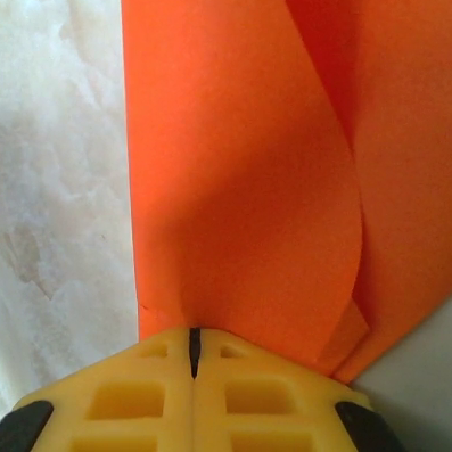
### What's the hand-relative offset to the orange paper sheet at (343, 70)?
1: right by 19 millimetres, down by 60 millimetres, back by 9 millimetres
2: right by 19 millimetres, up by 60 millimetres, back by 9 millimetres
2

